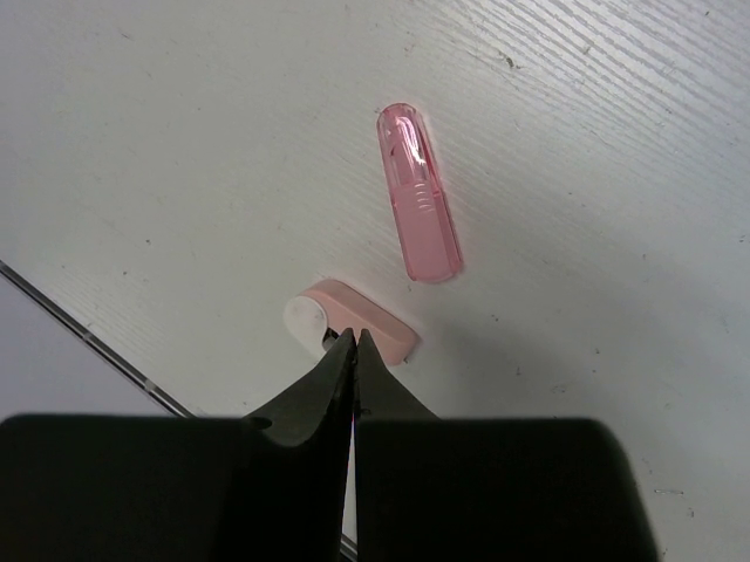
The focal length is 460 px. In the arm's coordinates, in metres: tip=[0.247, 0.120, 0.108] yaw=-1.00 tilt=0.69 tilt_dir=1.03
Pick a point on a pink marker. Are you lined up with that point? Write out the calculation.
Pink marker: pixel (430, 251)
Where the gripper would land, going straight down: (422, 277)
Offset right in the picture ≈ 0.004 m
Offset up in the picture ≈ 0.013 m
Picture right, in the arm's axes = (cos(yaw), sin(yaw)) = (cos(-1.00), sin(-1.00)) = (0.540, -0.841)
Picture up, in the arm's axes = (-sin(yaw), cos(yaw)) = (0.841, 0.540)
Move = offset right × picture right + offset up × picture up = 0.004 × (0.540, -0.841) + 0.013 × (0.841, 0.540) = (0.013, 0.004) m
New position = tip + move = (0.247, 0.120) + (0.013, 0.004) = (0.260, 0.124) m
Length of the move = √(0.013² + 0.004²) = 0.014 m
Lined up (within 0.02 m)? 0.014 < 0.02, so yes
